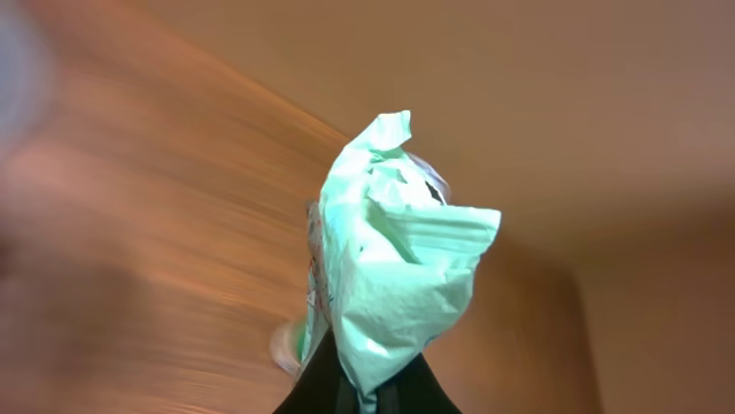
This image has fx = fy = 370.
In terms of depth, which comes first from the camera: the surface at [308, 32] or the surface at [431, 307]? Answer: The surface at [431, 307].
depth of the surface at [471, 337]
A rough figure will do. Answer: Approximately 73 cm.
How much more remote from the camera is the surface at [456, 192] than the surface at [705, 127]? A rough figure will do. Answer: Approximately 25 cm.
